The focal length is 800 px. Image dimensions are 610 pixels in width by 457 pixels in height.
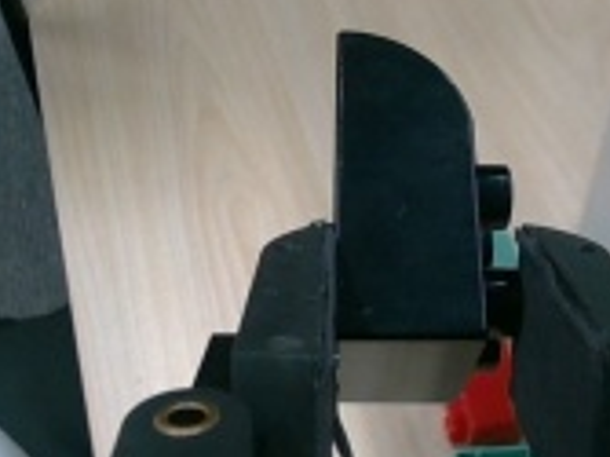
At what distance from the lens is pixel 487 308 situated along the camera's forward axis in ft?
0.317

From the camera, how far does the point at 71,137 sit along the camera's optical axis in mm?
348

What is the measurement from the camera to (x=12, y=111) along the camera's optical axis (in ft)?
3.897

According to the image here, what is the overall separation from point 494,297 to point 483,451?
0.154m

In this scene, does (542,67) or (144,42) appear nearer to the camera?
(542,67)

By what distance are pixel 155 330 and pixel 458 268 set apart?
215 mm

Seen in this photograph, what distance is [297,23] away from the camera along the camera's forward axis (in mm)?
369

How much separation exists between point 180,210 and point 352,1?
0.132 meters

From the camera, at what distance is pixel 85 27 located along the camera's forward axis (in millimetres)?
382

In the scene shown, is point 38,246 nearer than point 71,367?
No

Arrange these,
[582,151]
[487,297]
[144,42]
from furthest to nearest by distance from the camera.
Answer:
[144,42], [582,151], [487,297]

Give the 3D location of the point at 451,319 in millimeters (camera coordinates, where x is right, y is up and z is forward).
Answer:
(18, -11, 94)

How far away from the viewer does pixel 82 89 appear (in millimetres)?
362

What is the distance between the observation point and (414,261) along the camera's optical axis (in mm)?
99

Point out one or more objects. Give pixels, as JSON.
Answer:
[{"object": "black curved brick", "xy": [407, 191]}]

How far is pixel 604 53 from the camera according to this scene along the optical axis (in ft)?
1.118

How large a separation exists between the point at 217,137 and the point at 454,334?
257 mm

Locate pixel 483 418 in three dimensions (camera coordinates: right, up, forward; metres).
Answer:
(0.054, -0.057, 0.234)
